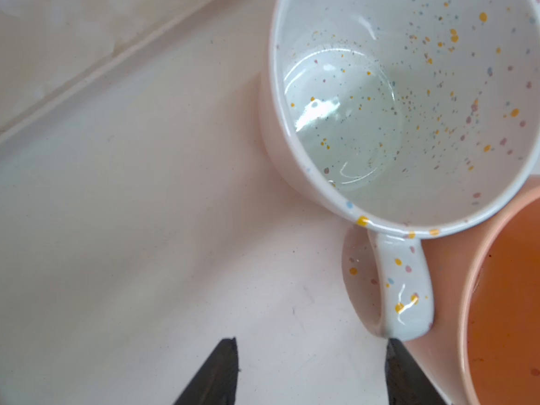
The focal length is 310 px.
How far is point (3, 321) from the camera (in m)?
0.147
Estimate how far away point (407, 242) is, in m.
0.100
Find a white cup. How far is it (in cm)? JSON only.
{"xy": [405, 96], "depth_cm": 17.3}
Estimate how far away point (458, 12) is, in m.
0.113
